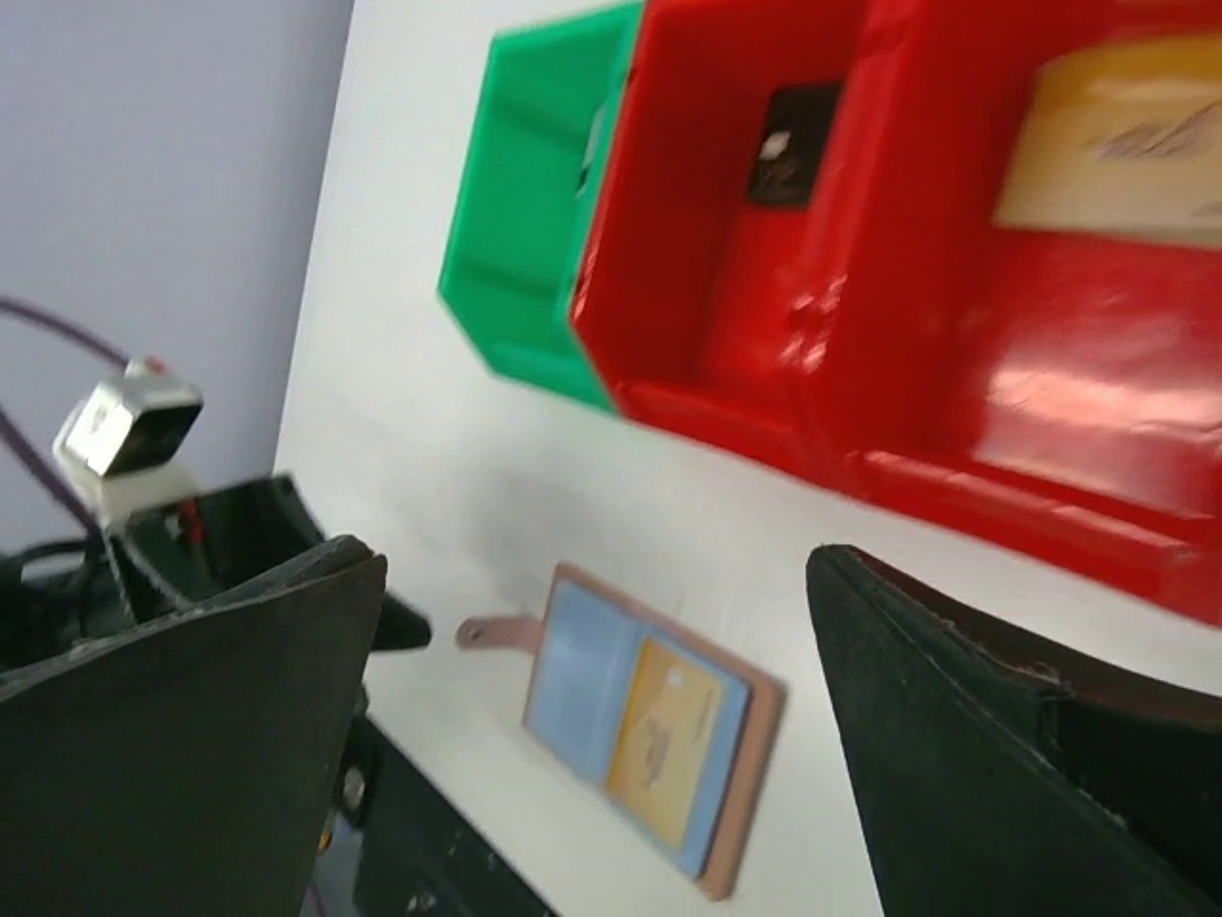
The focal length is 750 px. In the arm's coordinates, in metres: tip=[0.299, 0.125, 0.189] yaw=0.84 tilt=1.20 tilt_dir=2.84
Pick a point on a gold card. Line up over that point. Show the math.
Gold card: at (673, 711)
Going straight down, the gripper lands at: (963, 554)
Gap right in the picture: about -0.136 m
Gap up in the picture: about -0.073 m
Picture right, in the arm's axes = (cos(yaw), sin(yaw)) = (cos(0.84), sin(0.84)) = (0.667, 0.745)
Picture up, in the arm's axes = (-sin(yaw), cos(yaw)) = (-0.745, 0.667)
Move = gap right * picture right + gap up * picture up = -0.136 * (0.667, 0.745) + (-0.073) * (-0.745, 0.667) = (-0.036, -0.150) m
New position = tip + move = (0.299, 0.125) + (-0.036, -0.150) = (0.263, -0.025) m
Distance to move = sqrt((-0.036)^2 + (-0.150)^2) = 0.154 m
Lined up before the move (within 0.02 m)? 0.154 >= 0.02, so no
